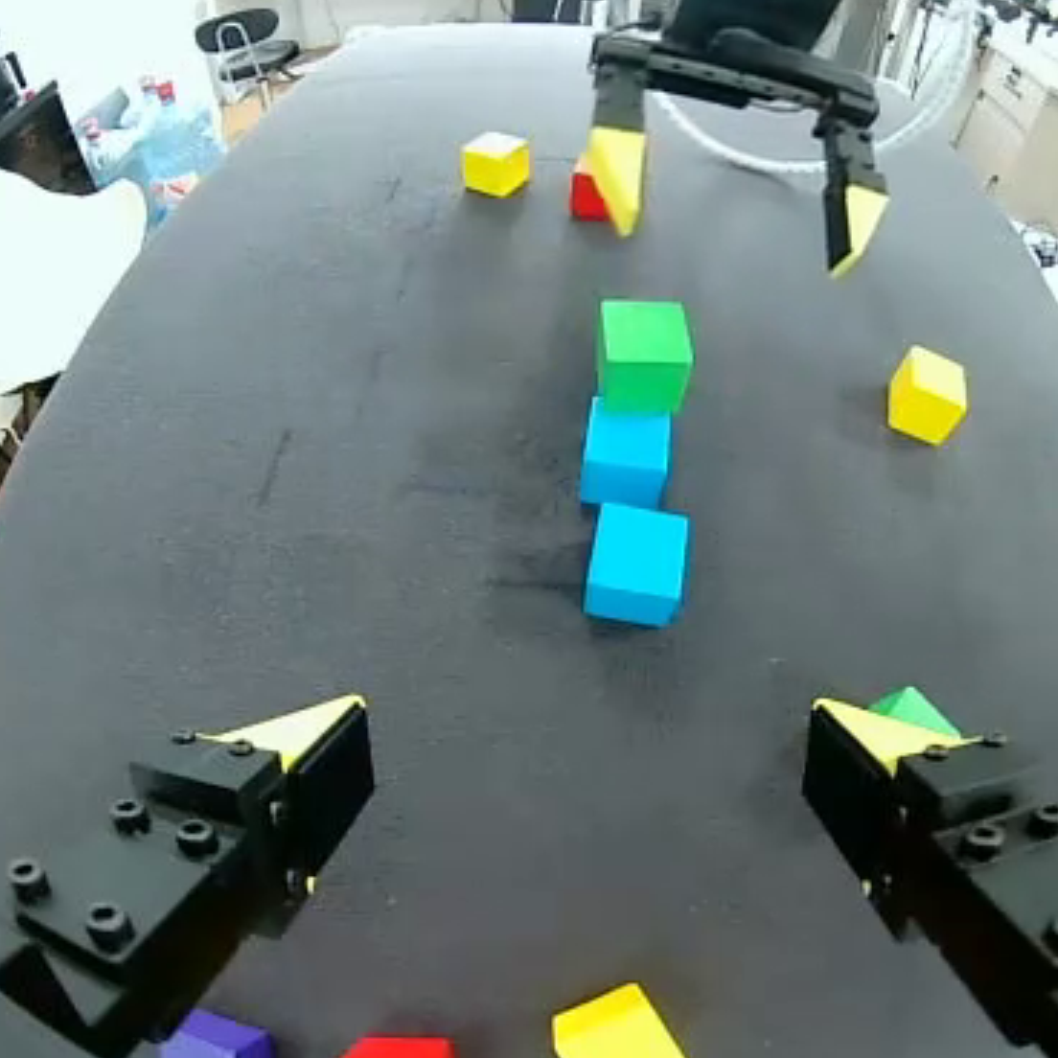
A grasp on the small green cube at [645, 343] requires a jaw opening of about 3.2 cm.
The span of the small blue cube at [636, 559] from edge to edge is 3.2 cm.
Weighing the yellow cube at [932, 386] against the small green cube at [645, 343] for camera distance, the nearer is the small green cube.
In this image, the depth of the small blue cube at [636, 559] is roughly 19.7 cm.
